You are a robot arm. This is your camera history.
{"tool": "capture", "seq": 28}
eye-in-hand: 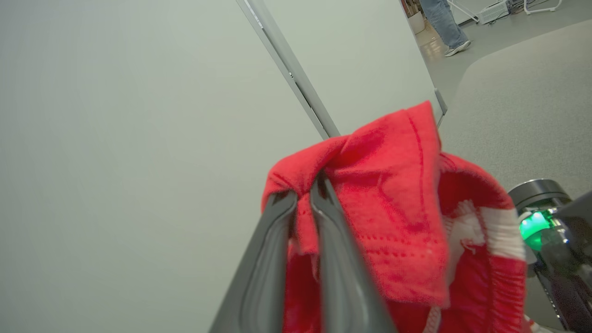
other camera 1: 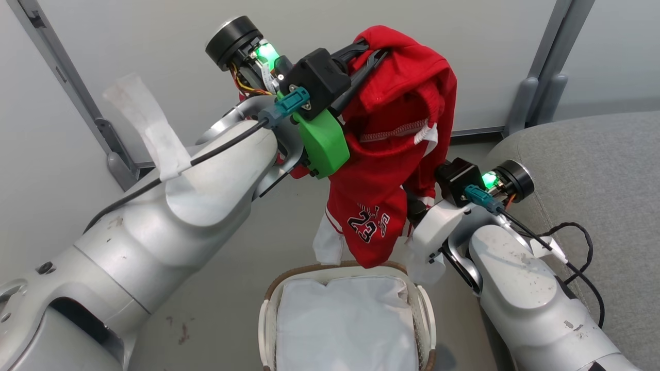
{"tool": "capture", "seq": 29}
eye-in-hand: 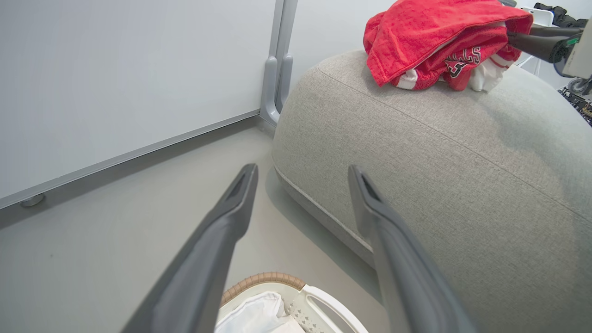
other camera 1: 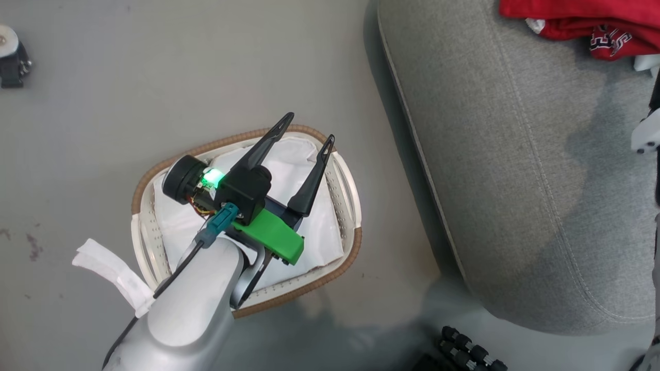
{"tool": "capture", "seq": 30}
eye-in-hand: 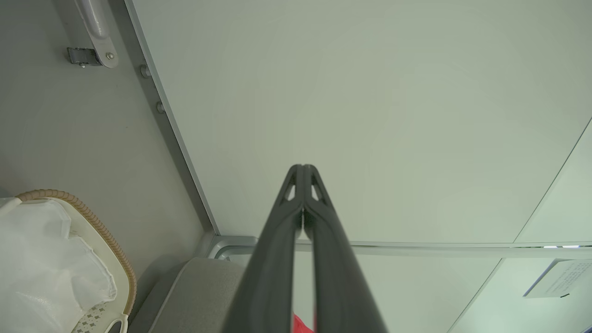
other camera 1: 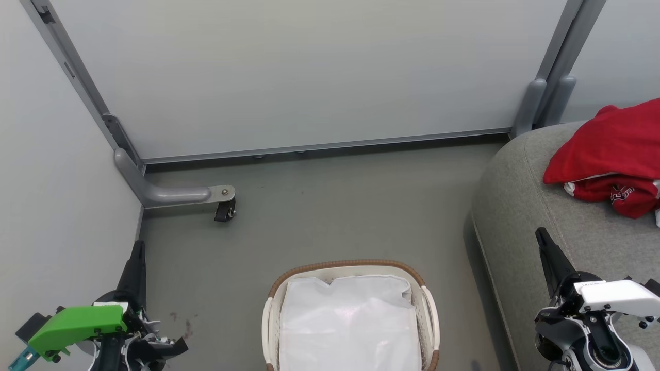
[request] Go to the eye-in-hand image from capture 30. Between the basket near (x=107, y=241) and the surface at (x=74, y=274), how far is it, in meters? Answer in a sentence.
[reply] The real-world distance between the surface at (x=74, y=274) and the basket near (x=107, y=241) is approximately 0.101 m.
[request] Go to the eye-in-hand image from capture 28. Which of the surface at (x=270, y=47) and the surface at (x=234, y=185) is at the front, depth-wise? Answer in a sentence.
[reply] In the depth comparison of the surface at (x=270, y=47) and the surface at (x=234, y=185), the closer one is the surface at (x=234, y=185).
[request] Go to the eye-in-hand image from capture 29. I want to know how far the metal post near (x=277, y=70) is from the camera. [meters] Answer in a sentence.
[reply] The metal post near (x=277, y=70) lies at roughly 0.658 m from the camera.
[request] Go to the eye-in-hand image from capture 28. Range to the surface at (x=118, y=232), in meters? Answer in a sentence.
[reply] Seen from the camera, the surface at (x=118, y=232) lies at a depth of 0.369 m.
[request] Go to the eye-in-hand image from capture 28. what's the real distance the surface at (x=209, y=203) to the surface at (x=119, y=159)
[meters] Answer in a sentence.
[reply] Going straight from the surface at (x=209, y=203) to the surface at (x=119, y=159) covers 0.182 m.
